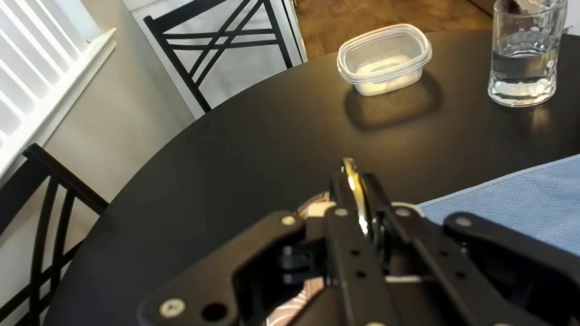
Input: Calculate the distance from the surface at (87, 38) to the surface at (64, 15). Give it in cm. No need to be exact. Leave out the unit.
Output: 11
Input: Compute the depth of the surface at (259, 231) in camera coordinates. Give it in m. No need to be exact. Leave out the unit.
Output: 0.11
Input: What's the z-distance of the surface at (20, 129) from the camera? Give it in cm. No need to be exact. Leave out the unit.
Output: 85
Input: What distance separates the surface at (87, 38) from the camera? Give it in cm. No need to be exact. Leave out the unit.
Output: 127
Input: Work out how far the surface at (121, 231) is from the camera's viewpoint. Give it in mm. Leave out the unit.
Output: 689
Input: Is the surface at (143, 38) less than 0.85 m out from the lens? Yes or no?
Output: no
